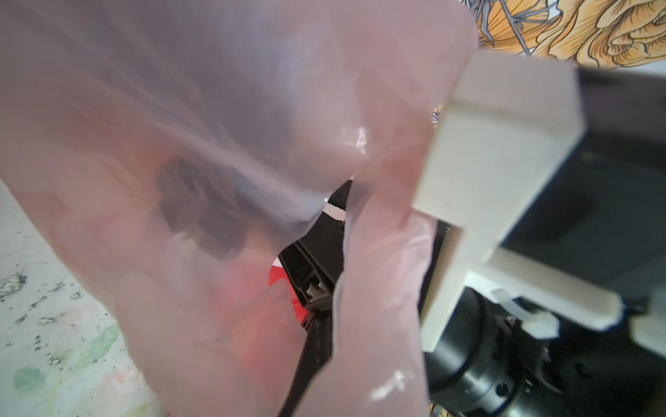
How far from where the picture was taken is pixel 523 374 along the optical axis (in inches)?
4.15

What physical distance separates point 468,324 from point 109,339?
290mm

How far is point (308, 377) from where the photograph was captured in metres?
0.066

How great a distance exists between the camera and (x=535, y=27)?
410mm

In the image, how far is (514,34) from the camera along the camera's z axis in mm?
426

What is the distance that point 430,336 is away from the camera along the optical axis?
97 mm

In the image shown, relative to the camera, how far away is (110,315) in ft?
0.694

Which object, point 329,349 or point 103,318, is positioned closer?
point 329,349

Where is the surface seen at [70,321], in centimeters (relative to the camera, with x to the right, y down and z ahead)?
(-20.8, 9.3, 19.1)

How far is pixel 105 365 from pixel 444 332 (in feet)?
0.943

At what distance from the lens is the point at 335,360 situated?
7.0cm

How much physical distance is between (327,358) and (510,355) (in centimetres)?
9.6

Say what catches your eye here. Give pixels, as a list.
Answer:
- plastic bag (216, 108)

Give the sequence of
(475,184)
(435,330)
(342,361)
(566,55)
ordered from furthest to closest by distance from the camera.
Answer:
(566,55), (435,330), (342,361), (475,184)

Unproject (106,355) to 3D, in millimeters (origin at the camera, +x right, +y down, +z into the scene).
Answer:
(-198, 131, 212)

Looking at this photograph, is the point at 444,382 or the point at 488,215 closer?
the point at 488,215

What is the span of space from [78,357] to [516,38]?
2.399 feet

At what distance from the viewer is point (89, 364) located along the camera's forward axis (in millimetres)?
202
